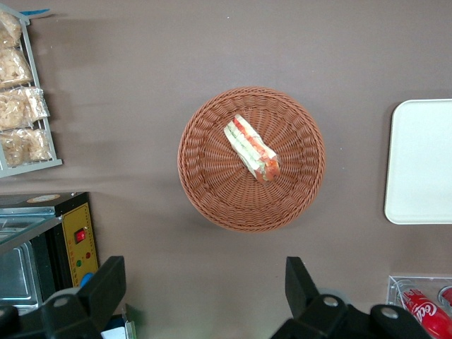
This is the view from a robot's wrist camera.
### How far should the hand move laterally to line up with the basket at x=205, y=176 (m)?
left by 0.035 m

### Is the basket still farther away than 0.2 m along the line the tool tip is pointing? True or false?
true

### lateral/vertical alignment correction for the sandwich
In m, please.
right by 0.059 m and up by 0.041 m

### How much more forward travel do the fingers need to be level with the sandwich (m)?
0.350 m

